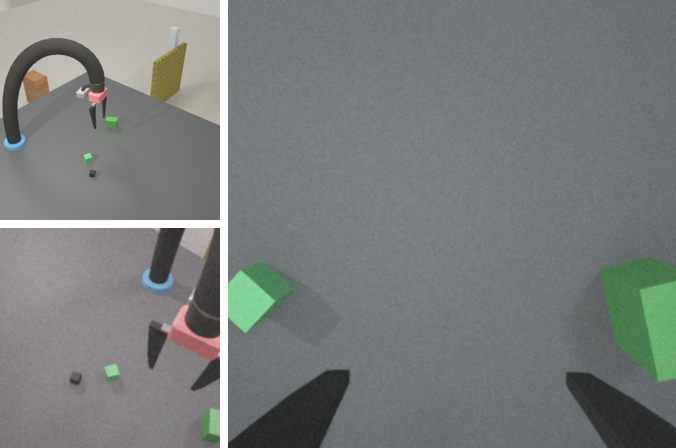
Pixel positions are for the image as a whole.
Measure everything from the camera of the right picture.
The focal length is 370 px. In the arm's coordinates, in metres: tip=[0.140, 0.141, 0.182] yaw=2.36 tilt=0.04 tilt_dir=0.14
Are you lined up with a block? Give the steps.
Block: at (660, 318)
Spot straight below the gripper: (452, 290)
Offset right in the image ≈ 0.103 m
Offset up in the image ≈ 0.002 m
Image right, in the arm's axes = (cos(yaw), sin(yaw)) = (cos(2.36), sin(2.36)) = (-0.710, 0.704)
Image up, in the arm's axes = (-sin(yaw), cos(yaw)) = (-0.704, -0.710)
Move = offset right × image right + offset up × image up = 0.103 × (-0.710, 0.704) + 0.002 × (-0.704, -0.710) = (-0.075, 0.071) m
Goal = tip + move = (0.140, 0.141) + (-0.075, 0.071) = (0.065, 0.212) m
Distance to move = √((-0.075)² + 0.071²) = 0.103 m
Lined up (within 0.02 m)? 0.103 ≥ 0.02, so no
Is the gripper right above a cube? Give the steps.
Cube: at (252, 295)
Spot straight below the gripper: (452, 290)
Offset right in the image ≈ -0.114 m
Offset up in the image ≈ 0.001 m
Image right, in the arm's axes = (cos(yaw), sin(yaw)) = (cos(2.36), sin(2.36)) = (-0.710, 0.704)
Image up, in the arm's axes = (-sin(yaw), cos(yaw)) = (-0.704, -0.710)
Move = offset right × image right + offset up × image up = -0.114 × (-0.710, 0.704) + 0.001 × (-0.704, -0.710) = (0.080, -0.081) m
Goal = tip + move = (0.140, 0.141) + (0.080, -0.081) = (0.220, 0.060) m
Distance to move = √(0.080² + (-0.081)²) = 0.114 m
Lined up (within 0.02 m)? 0.114 ≥ 0.02, so no
